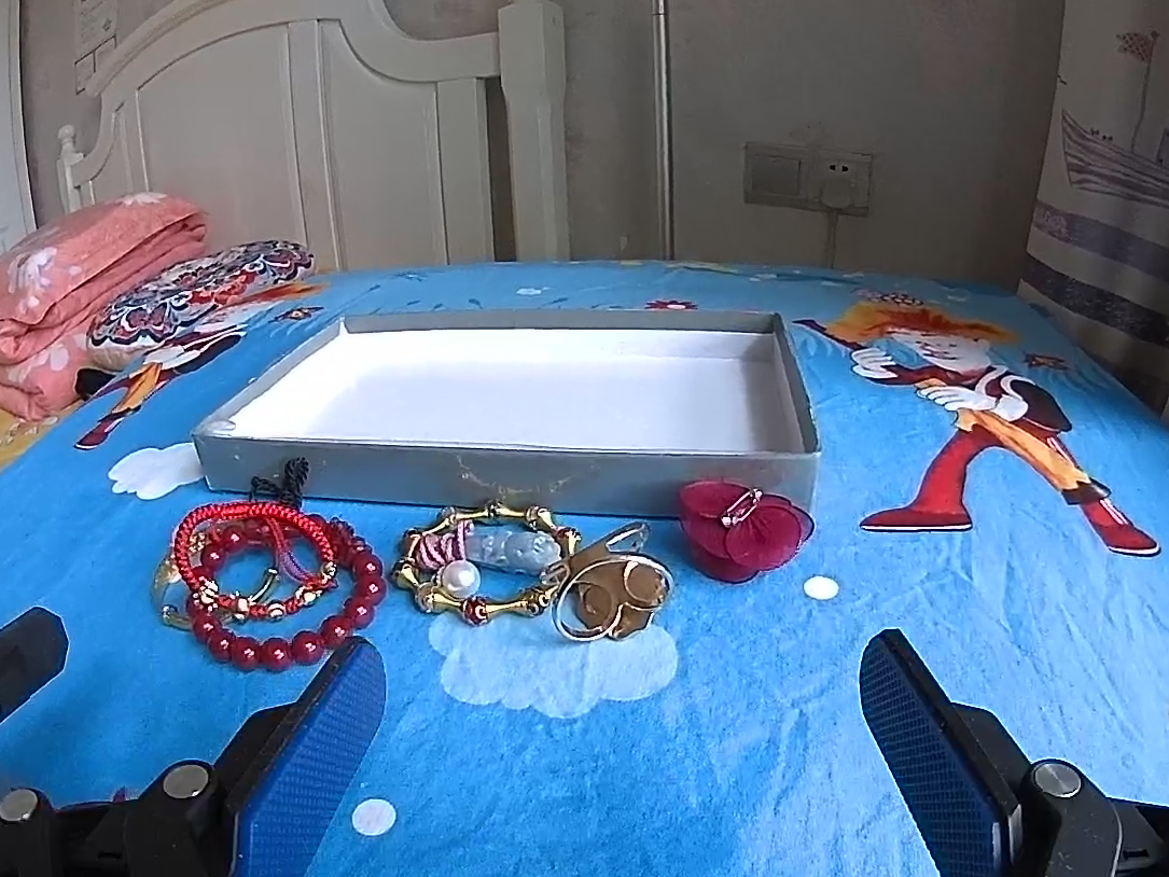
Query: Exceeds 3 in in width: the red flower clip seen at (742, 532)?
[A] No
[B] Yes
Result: [A] No
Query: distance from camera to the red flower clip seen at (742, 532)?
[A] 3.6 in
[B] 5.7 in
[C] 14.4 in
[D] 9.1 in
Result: [D] 9.1 in
